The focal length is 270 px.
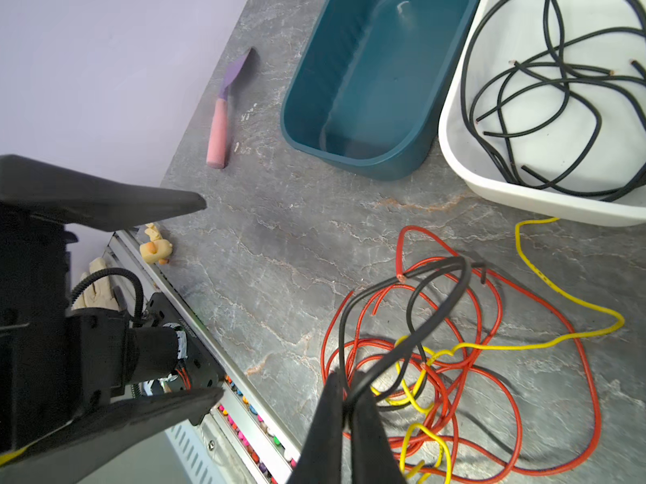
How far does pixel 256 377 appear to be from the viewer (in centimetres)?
32.9

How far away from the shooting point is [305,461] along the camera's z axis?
0.205 ft

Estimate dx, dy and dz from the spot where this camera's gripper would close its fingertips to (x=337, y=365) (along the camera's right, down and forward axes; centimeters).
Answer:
(0.9, 6.8, 18.0)

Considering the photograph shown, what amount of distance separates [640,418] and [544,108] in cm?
21.9

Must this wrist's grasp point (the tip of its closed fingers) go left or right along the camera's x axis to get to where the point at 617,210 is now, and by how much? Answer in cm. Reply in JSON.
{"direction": "right", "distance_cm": 15.3}

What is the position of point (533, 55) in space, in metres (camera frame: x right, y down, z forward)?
(0.190, -0.157, 0.224)

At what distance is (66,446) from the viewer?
0.404 feet

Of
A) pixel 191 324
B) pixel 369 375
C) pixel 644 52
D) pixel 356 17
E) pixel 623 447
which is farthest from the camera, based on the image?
pixel 191 324

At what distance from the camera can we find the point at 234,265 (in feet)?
1.266

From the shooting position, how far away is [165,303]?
438mm

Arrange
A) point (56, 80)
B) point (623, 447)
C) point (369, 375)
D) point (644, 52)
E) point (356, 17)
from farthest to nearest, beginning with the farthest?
point (56, 80) > point (356, 17) > point (644, 52) > point (623, 447) > point (369, 375)

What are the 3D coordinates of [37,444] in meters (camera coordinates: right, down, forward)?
(-0.124, 0.083, 0.133)

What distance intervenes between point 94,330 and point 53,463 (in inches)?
2.75

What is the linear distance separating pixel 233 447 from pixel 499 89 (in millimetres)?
452

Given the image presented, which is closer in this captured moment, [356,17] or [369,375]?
[369,375]

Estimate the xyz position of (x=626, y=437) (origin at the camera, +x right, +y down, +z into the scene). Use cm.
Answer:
(19.3, 11.7, 16.0)

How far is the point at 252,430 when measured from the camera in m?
0.319

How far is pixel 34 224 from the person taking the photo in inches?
5.63

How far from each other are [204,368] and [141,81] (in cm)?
46.9

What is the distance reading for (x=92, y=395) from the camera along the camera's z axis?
168 mm

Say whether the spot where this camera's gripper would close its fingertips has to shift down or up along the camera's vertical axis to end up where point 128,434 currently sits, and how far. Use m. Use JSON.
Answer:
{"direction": "down", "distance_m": 0.032}

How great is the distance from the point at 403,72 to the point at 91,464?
367 mm

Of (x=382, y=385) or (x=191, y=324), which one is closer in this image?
(x=382, y=385)

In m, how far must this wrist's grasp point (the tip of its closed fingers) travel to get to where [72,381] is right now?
0.156

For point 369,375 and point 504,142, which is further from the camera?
point 504,142

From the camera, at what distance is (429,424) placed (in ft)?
0.704

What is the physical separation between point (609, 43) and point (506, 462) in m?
0.316
